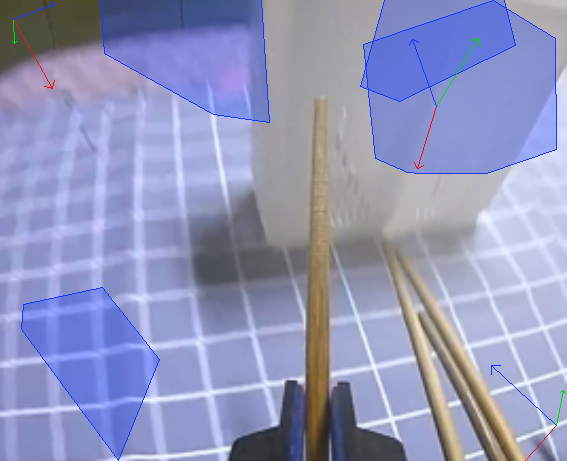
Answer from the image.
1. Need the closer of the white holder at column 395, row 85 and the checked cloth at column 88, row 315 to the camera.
the white holder
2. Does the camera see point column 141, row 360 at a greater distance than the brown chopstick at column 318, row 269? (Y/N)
Y
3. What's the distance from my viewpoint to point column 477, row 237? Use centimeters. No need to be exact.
27 cm
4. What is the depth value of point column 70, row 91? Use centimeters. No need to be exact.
35 cm
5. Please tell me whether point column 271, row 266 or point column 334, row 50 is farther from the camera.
point column 271, row 266
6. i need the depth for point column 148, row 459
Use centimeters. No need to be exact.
18 cm
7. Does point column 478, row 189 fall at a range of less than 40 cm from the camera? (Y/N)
Y
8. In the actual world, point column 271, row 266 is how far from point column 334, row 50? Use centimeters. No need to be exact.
12 cm
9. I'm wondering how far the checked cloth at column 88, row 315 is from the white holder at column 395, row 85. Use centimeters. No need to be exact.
18 cm
